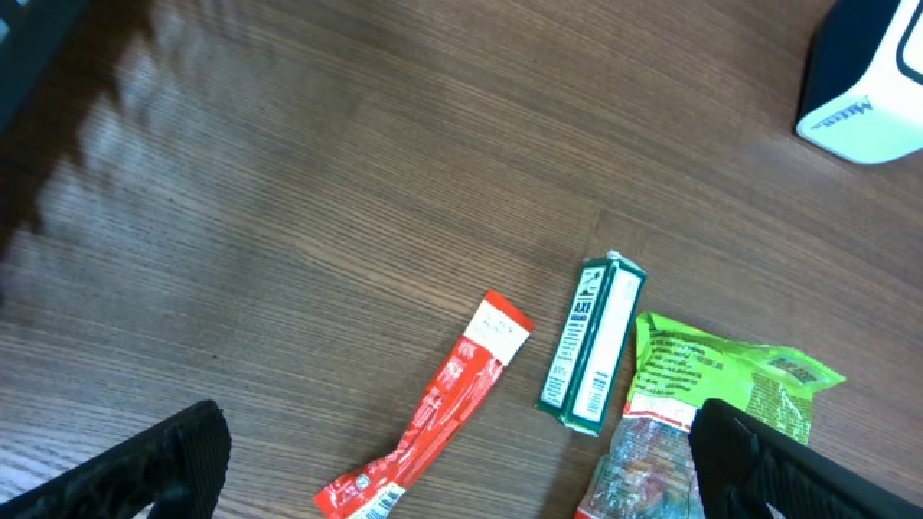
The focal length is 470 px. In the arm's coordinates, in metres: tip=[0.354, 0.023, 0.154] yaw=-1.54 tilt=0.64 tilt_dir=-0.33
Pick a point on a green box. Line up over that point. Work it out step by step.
Green box: pixel (579, 388)
Where the gripper would land: (380, 362)
Error right in the image ~ 0.102 m
Error up in the image ~ -0.012 m
Image right, in the arm's axes = (cos(yaw), sin(yaw)) = (cos(-1.54), sin(-1.54)) = (0.031, -1.000)
Image up, in the arm's axes = (-sin(yaw), cos(yaw)) = (1.000, 0.031)
Move = error right * image right + error up * image up = 0.102 * (0.031, -1.000) + (-0.012) * (1.000, 0.031) = (-0.009, -0.102) m
Goal = tip + move = (0.354, 0.023) + (-0.009, -0.102) = (0.345, -0.079) m
Length of the move = sqrt((-0.009)**2 + (-0.102)**2) = 0.102 m
Lined up already (within 0.02 m)? 0.102 >= 0.02, so no
